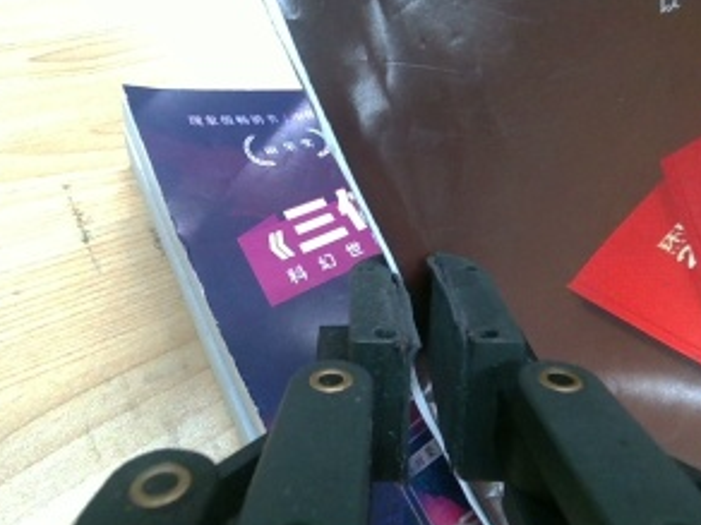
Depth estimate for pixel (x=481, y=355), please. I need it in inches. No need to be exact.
It's 3 inches away.
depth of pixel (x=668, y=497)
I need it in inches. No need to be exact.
About 2 inches.
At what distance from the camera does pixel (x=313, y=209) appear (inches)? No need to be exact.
Estimated at 7 inches.
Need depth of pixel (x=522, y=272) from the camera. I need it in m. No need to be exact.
Somewhere near 0.13 meters.
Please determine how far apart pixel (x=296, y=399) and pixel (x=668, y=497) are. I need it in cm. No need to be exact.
Best guess: 4 centimeters.
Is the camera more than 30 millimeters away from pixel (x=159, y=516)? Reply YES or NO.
YES.
